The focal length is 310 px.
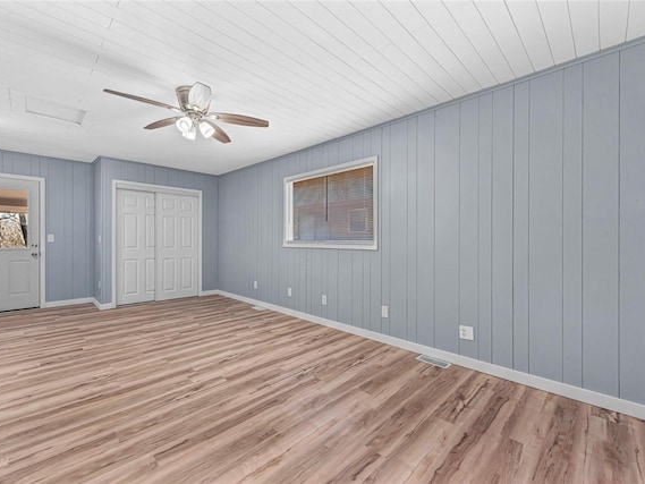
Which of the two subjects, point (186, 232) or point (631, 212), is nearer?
point (631, 212)

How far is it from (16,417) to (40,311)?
11.9 feet

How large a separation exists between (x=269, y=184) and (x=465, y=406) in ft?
13.4

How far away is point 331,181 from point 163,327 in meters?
2.98

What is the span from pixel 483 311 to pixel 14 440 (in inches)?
137

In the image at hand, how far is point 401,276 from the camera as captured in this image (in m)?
3.42

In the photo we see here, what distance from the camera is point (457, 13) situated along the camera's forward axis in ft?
6.14

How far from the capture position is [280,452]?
169 centimetres

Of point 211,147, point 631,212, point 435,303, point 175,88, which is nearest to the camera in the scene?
point 631,212

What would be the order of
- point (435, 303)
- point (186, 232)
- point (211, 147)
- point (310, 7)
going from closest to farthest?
point (310, 7) < point (435, 303) < point (211, 147) < point (186, 232)

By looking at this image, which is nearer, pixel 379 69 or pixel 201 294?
pixel 379 69

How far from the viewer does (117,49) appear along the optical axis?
2.11 metres

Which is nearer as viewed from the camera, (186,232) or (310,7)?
(310,7)

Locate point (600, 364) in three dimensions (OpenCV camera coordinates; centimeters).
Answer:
(199, 88, 230)

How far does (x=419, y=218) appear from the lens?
129 inches

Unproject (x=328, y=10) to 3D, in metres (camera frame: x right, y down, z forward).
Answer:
(0.03, -1.37, 1.82)

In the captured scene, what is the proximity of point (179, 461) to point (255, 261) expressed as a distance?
3.93 m

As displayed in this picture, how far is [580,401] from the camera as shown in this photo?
92.0 inches

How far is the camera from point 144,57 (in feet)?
7.21

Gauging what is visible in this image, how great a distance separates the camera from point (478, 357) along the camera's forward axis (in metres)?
2.85

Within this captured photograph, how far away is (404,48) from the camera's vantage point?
219 cm

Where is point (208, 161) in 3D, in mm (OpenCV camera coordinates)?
(-1985, -1386, 5193)

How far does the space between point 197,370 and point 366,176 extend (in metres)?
2.81
